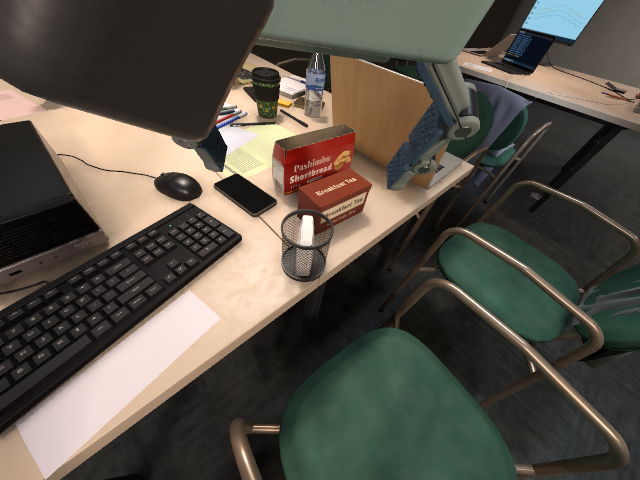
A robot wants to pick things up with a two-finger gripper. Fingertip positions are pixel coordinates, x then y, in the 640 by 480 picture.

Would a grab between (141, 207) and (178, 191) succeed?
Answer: No

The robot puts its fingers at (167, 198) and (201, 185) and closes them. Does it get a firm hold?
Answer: Yes

